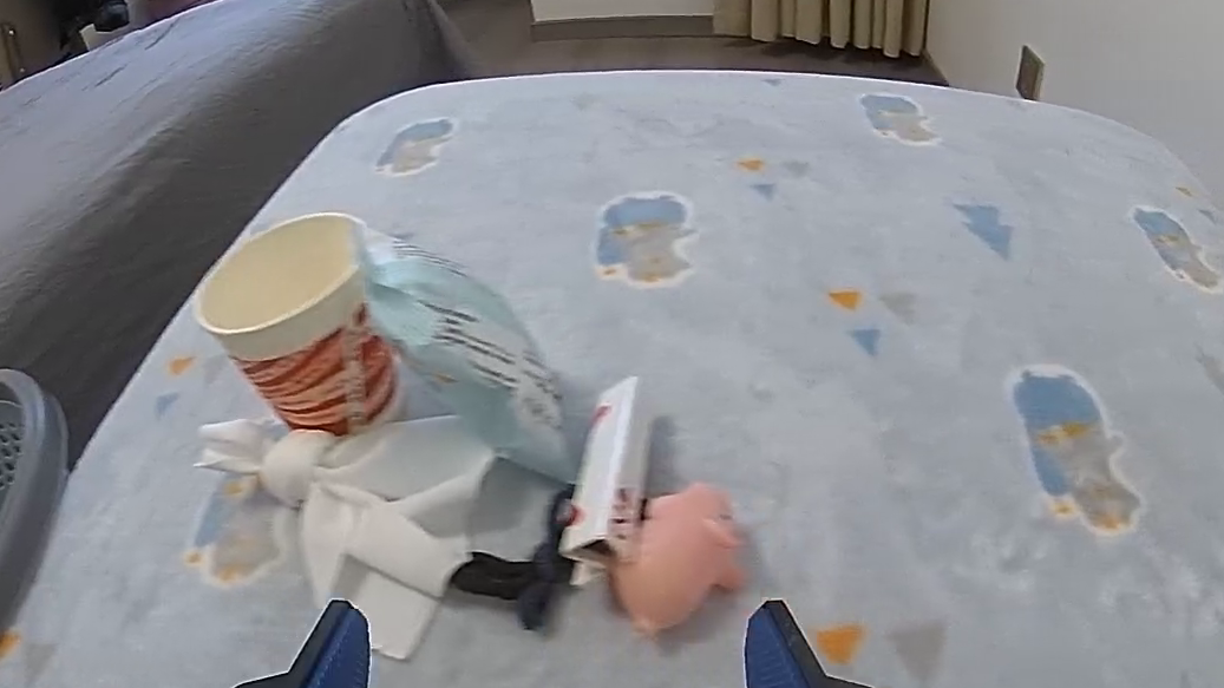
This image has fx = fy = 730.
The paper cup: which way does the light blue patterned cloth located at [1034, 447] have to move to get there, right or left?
Left
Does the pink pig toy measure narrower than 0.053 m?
Yep
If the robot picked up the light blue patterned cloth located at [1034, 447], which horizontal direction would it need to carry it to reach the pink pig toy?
Left
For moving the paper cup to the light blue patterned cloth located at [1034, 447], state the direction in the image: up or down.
Down
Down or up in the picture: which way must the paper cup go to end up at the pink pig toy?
Down
